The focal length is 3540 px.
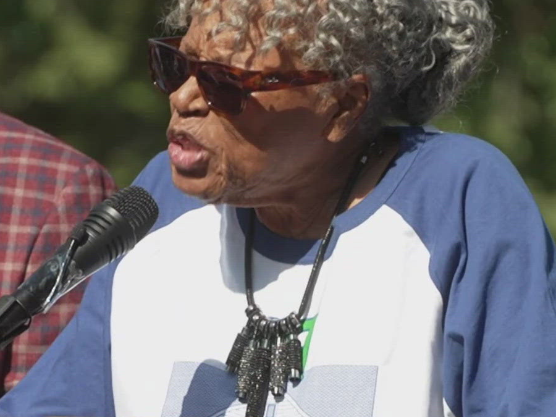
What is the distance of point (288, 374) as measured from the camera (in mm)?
5768

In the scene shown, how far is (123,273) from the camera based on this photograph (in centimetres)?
640

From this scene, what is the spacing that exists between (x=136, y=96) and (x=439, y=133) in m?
9.90

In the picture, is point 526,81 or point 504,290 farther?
point 526,81

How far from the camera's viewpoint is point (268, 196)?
6.10 m

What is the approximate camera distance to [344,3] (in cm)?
599

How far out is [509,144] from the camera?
1606cm

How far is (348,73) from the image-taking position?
6.03m

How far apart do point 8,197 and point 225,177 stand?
1.67 meters

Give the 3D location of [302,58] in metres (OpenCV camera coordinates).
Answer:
(0.04, -0.25, 5.97)

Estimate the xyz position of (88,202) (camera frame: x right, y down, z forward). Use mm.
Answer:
(-408, -12, 7610)

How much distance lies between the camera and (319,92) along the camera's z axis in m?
6.01

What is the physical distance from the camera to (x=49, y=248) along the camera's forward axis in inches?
293

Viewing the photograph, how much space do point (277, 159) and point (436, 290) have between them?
45 cm

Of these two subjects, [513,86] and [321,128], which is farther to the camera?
[513,86]

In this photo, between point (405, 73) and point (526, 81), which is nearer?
point (405, 73)

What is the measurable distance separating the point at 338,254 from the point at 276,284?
149 mm

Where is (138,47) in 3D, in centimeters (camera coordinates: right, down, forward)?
(-64, -74, 1631)

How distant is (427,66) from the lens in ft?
20.6

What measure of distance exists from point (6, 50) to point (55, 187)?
882 cm

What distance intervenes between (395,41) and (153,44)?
42cm
